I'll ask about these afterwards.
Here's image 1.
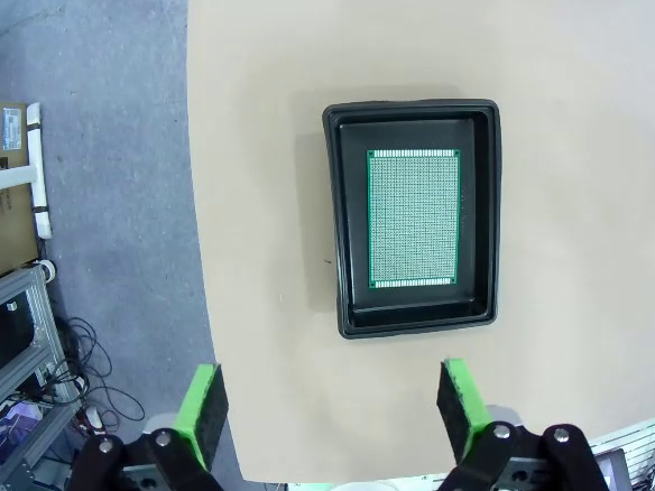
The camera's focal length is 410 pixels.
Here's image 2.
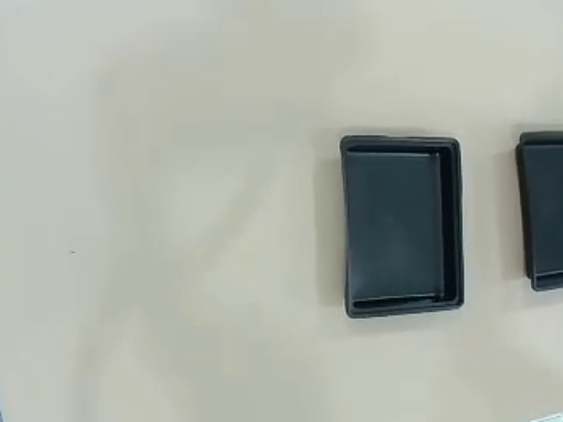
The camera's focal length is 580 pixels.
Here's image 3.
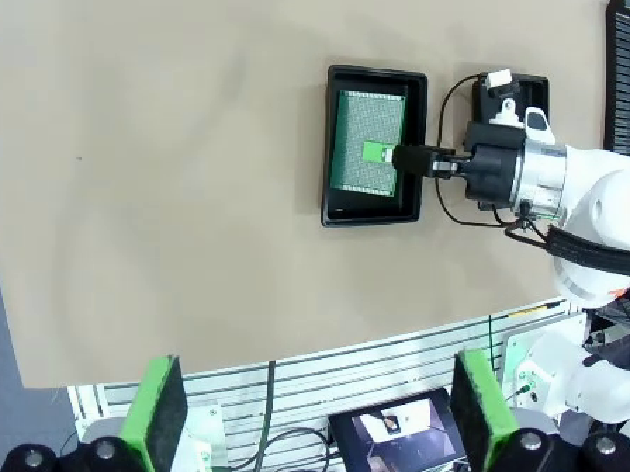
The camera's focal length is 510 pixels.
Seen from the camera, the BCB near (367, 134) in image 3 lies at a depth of 62.1cm.
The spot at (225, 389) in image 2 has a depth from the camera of 58.8cm.
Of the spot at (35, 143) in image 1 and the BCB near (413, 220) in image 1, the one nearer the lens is the BCB near (413, 220) in image 1.
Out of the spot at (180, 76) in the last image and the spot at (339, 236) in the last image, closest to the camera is the spot at (180, 76) in the last image.
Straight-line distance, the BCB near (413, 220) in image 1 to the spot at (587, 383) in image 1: 30.2cm.
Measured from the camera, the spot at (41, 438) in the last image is 142.9cm away.
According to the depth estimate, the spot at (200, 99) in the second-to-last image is 58.9cm from the camera.
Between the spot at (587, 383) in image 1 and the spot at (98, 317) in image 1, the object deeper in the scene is the spot at (98, 317) in image 1.
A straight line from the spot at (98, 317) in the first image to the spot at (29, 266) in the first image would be 32.6cm long.
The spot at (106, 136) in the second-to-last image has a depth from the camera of 56.9cm.
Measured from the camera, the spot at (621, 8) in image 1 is 28.1cm away.
